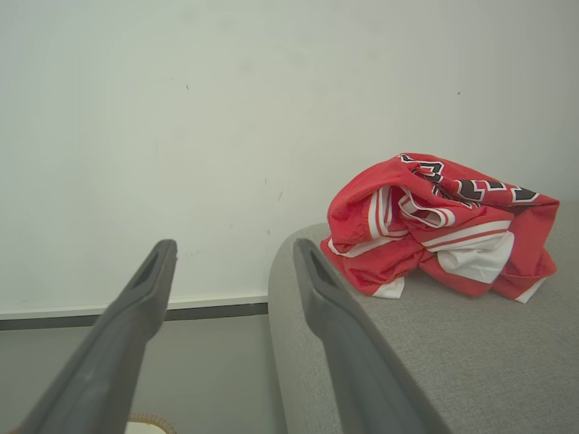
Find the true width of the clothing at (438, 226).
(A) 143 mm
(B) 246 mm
A
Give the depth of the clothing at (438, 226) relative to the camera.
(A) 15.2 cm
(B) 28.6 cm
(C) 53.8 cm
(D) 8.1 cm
B
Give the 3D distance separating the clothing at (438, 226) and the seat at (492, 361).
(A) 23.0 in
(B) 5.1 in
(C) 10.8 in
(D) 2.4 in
B
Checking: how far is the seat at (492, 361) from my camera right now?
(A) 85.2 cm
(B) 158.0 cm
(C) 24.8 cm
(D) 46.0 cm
C
